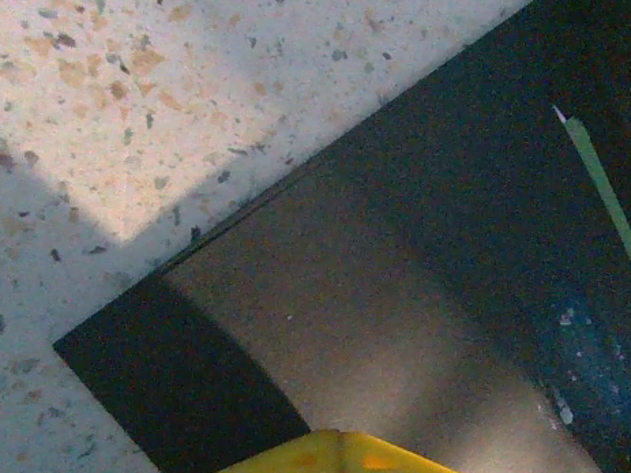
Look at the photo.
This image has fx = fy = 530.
Question: What is the depth value of the spot at pixel <380, 311>? I need it in centimetres.
Answer: 10 cm

Question: What is the depth value of the spot at pixel <164, 37>? I need it in centimetres.
Answer: 9 cm

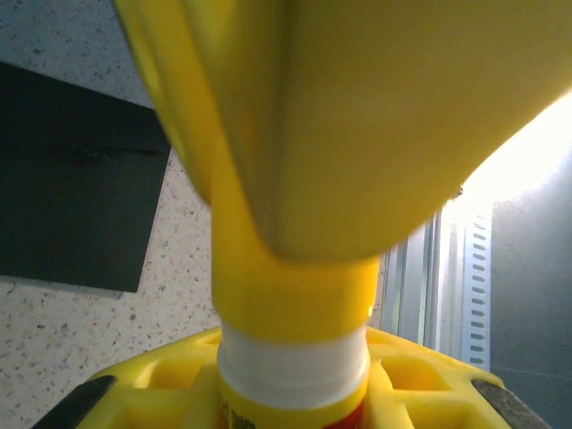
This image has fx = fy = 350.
Question: What is the depth value of the spot at pixel <374, 387>? I need it in centimetres.
Answer: 6 cm

Question: What is the depth value of the spot at pixel <136, 192>? I need it in centimetres.
Answer: 23 cm

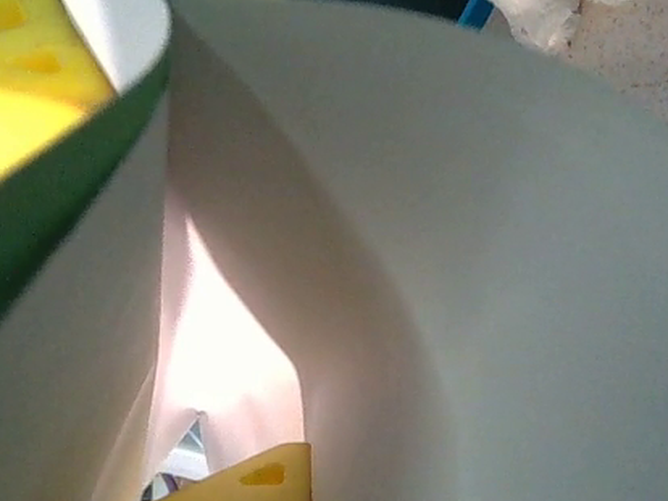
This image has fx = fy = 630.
Question: What is the depth value of the spot at pixel <400, 5>? I need it in centimetres.
Answer: 63 cm

Question: What is the depth value of the spot at pixel <75, 63>? I need it in centimetres.
Answer: 7 cm

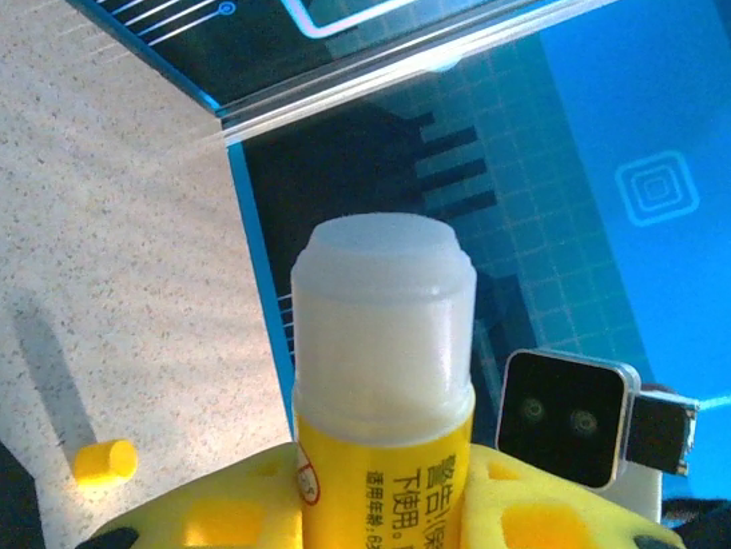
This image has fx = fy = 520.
Question: What is the depth value of the spot at pixel <222, 377>? I need it in centimetres.
Answer: 49 cm

Question: What is the depth value of the spot at pixel <525, 298>? I need it in centimetres.
Answer: 62 cm

